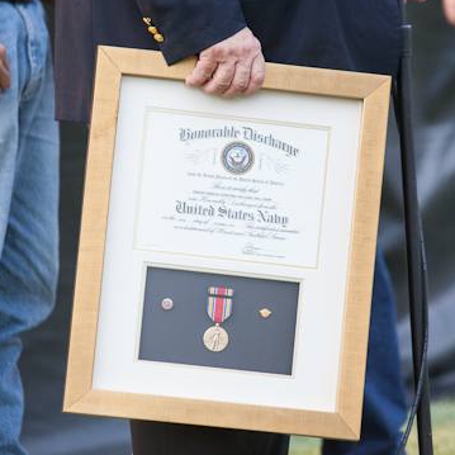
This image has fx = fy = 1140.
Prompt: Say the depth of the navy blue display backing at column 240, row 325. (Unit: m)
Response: about 1.553 metres

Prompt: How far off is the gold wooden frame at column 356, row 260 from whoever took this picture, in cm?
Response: about 153.5 centimetres

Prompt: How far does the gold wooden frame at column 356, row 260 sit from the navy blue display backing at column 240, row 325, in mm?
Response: about 181 millimetres

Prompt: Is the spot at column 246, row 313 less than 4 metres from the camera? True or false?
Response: true

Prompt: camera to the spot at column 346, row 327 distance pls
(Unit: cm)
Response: about 153.1 centimetres

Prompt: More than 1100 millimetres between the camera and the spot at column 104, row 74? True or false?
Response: true

